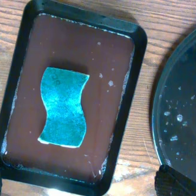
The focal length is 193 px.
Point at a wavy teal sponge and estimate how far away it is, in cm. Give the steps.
Location: (62, 106)
Edges: (61, 146), (65, 70)
Size in the image = sqrt((65 - 61)^2 + (146 - 70)^2) = 76 px
Real size ≈ 11.6 cm
Distance from the camera = focal length * real size / size in the image = 193 * 11.6 / 76 = 29.5 cm
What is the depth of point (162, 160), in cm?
32.7
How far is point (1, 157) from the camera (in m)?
0.31
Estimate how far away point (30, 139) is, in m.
0.32
